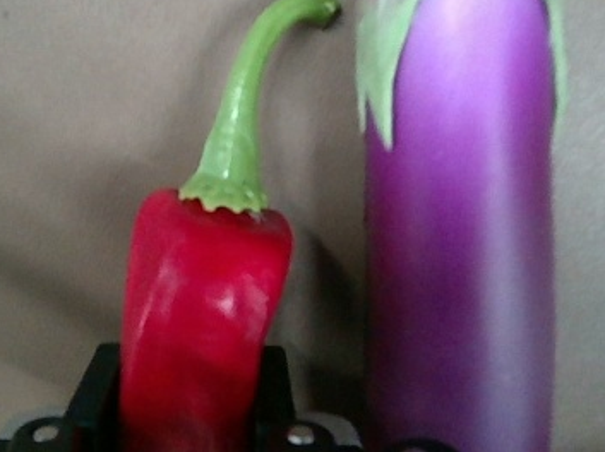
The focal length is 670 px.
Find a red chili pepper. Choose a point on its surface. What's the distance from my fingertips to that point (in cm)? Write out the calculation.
Where the fingertips would meet: pixel (190, 410), depth ≈ 16.4 cm
Red chili pepper: pixel (203, 290), depth ≈ 12.1 cm
Forward = object depth - fingertip depth = 12.1 - 16.4 = -4.3 cm
Right of the fingertips ≈ 0.5 cm
Down from the fingertips ≈ -3.8 cm
Straight-line distance = √(forward² + right² + down²) = √((-4.3)² + 0.5² + (-3.8)²) = 5.8 cm
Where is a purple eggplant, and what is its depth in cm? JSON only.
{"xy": [463, 240], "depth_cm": 11.7}
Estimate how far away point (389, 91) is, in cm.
11.8
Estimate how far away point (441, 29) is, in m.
0.111
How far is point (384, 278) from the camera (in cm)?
12.8
